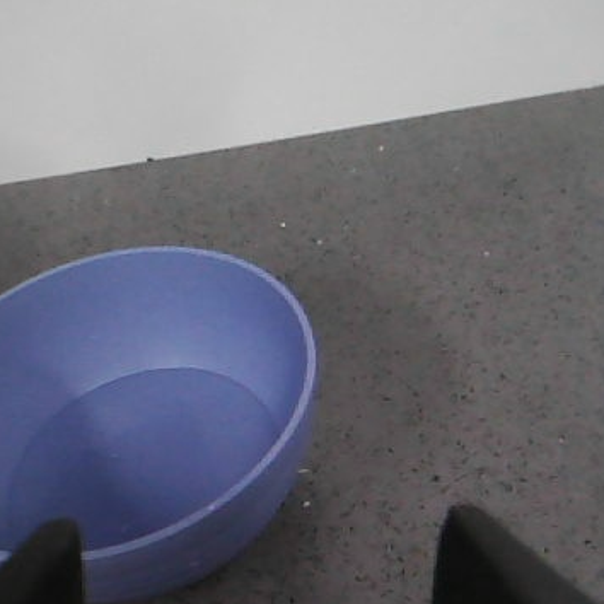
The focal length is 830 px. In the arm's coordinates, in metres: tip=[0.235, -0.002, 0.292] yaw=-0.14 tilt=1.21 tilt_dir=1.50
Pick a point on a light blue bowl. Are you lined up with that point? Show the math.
Light blue bowl: at (127, 396)
Where the gripper would land if it went straight down: below the image
Offset right in the image: about -0.087 m
Offset up in the image: about 0.197 m
Image right, in the arm's axes = (cos(yaw), sin(yaw)) = (cos(-0.14), sin(-0.14)) = (0.990, -0.140)
Image up, in the arm's axes = (-sin(yaw), cos(yaw)) = (0.140, 0.990)
Move = offset right * image right + offset up * image up = -0.087 * (0.990, -0.140) + 0.197 * (0.140, 0.990) = (-0.059, 0.207) m
Target = tip + move = (0.235, -0.002) + (-0.059, 0.207) = (0.176, 0.205) m
Distance to move = sqrt((-0.059)^2 + 0.207^2) = 0.215 m
Lined up (within 0.02 m)? 0.215 >= 0.02, so no
